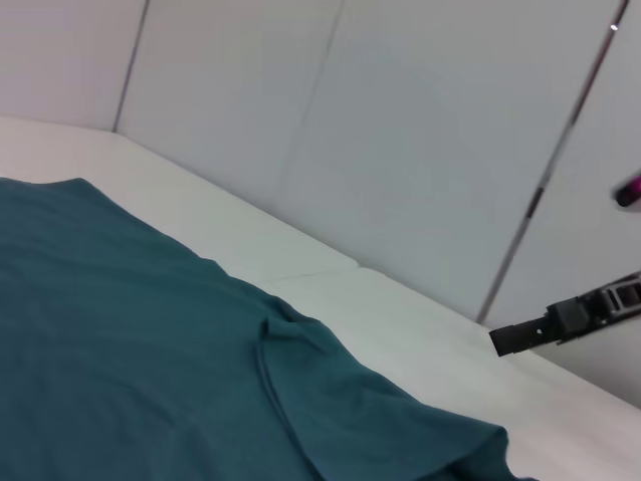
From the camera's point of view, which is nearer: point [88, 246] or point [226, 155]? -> point [88, 246]
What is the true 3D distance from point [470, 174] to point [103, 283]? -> roughly 53.7 centimetres
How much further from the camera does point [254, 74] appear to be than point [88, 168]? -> roughly 15.0 centimetres
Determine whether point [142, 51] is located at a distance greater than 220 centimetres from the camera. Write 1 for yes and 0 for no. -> 0
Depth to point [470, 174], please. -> roughly 86.8 centimetres
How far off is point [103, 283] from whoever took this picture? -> roughly 53.4 centimetres
